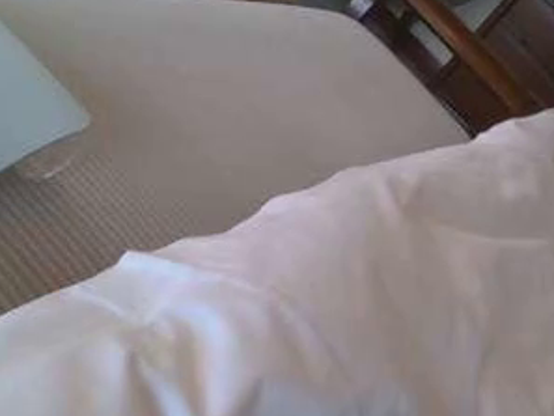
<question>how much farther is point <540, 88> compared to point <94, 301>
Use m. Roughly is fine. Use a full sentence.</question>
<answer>How much farther point <540, 88> is than point <94, 301> from the camera: 2.64m.</answer>
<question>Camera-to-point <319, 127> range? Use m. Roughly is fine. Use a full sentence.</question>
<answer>Point <319, 127> sits 1.08m from the camera.</answer>
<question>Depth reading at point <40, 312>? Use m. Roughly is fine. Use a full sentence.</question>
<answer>The z-distance from the camera to point <40, 312> is 0.31m.</answer>
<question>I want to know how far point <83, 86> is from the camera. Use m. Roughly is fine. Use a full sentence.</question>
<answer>The distance between the camera and point <83, 86> comes out to 0.77m.</answer>
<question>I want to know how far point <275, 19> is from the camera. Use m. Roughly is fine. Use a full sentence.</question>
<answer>The camera sees point <275, 19> at a depth of 1.32m.</answer>
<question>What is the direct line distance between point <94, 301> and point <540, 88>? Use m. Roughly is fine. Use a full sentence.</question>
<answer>Point <540, 88> lies at a distance from point <94, 301> of about 2.92m.</answer>
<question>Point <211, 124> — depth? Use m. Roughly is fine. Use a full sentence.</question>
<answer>In camera coordinates, point <211, 124> has a depth of 0.88m.</answer>
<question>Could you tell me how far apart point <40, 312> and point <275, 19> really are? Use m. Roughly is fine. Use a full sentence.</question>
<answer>The direct distance between point <40, 312> and point <275, 19> works out to 1.07m.</answer>
